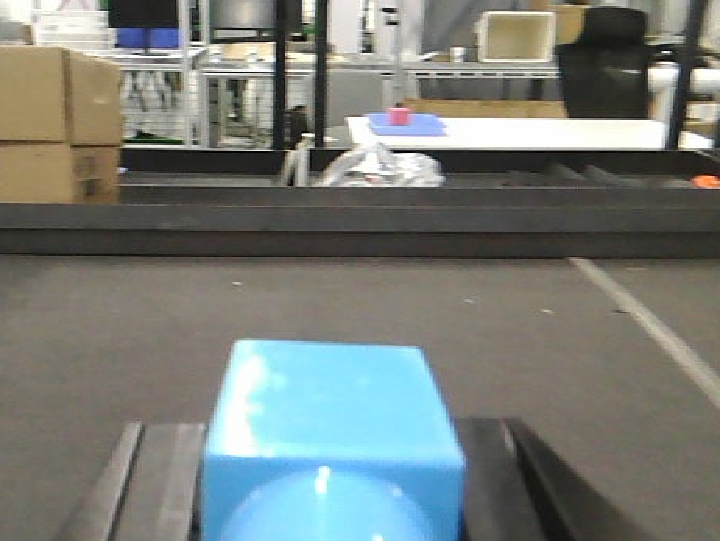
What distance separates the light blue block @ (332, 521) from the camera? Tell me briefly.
About 3.2 inches from the camera.
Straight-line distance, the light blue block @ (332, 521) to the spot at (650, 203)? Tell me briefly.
Close to 54.8 inches.
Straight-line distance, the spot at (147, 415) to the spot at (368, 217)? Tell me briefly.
Around 19.5 inches, point to point.
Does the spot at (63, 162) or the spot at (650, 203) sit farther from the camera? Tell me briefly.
The more distant is the spot at (650, 203).
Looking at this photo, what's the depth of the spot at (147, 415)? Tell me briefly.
Approximately 27.4 inches.
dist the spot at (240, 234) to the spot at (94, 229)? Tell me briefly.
Around 8.2 inches.
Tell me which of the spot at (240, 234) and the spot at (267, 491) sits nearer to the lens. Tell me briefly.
The spot at (267, 491) is closer.
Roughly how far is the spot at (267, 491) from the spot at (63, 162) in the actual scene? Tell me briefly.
They're about 42.9 inches apart.
